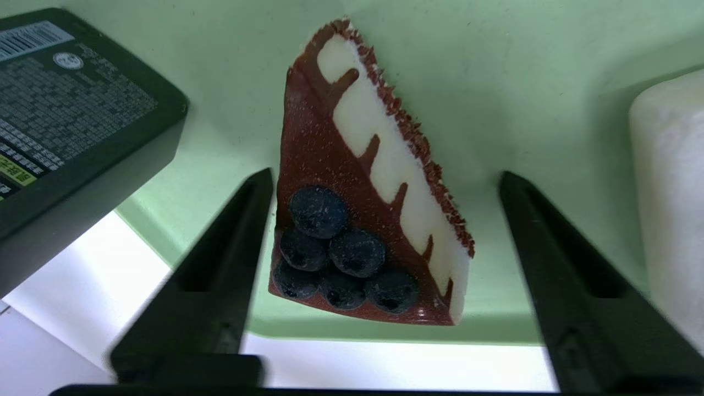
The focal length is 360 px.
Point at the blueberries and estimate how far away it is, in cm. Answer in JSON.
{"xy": [357, 253], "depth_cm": 9.6}
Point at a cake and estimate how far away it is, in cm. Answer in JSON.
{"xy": [352, 181], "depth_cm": 8.9}
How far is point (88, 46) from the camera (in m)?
0.130
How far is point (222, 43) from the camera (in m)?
0.127
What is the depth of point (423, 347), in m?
0.210
